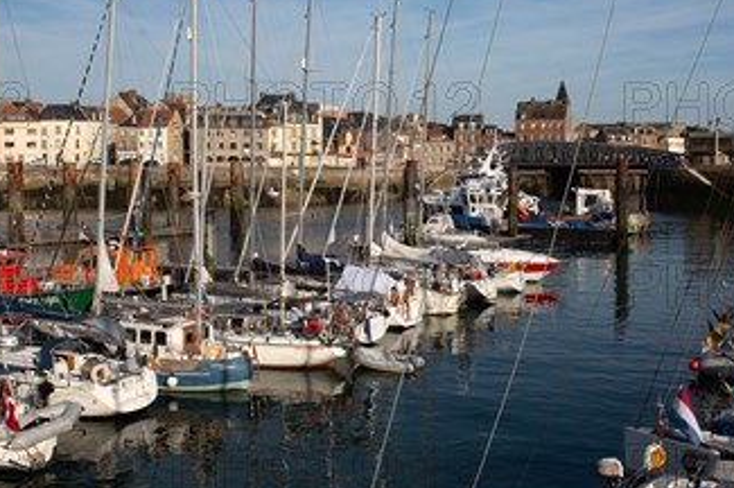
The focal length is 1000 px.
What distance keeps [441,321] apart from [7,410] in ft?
73.0

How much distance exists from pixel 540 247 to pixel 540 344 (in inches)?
1247

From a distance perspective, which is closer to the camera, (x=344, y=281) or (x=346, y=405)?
(x=346, y=405)

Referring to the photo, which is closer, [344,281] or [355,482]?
[355,482]

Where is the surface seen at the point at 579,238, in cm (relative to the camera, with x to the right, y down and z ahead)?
(1549, -43, 7256)

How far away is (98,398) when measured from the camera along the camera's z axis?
26396mm

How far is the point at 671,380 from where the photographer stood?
2985 cm

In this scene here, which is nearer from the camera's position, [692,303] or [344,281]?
[344,281]

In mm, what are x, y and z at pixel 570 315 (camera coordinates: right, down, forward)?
(8658, 3006, 42591)

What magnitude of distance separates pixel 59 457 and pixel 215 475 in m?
3.99

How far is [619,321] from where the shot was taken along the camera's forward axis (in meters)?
40.9

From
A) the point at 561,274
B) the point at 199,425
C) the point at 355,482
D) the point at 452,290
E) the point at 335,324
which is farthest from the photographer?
the point at 561,274

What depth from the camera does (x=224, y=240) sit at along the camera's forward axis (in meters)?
71.4

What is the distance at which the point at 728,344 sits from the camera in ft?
106

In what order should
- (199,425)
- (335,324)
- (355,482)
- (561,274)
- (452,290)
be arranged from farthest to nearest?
1. (561,274)
2. (452,290)
3. (335,324)
4. (199,425)
5. (355,482)

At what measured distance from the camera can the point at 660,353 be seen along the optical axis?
34.9 m

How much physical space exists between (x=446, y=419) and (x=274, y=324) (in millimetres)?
8597

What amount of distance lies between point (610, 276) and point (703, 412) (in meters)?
28.8

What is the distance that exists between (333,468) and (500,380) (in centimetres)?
942

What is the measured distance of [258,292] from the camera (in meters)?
35.6

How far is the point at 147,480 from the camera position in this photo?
74.0 feet

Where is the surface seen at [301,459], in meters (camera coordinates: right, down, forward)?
(-1.52, 5.01, 23.84)

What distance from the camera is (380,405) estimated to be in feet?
93.5
